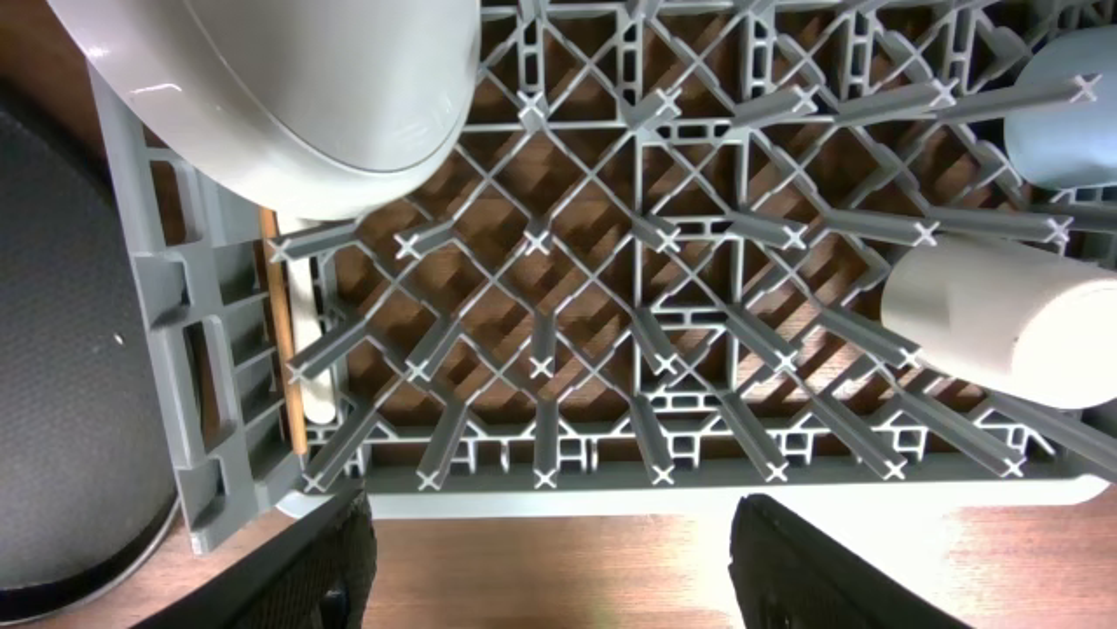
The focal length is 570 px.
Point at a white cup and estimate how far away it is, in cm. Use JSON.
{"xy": [1013, 324], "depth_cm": 22.9}
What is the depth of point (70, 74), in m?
0.30
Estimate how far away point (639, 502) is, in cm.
33.4
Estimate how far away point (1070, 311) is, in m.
0.22
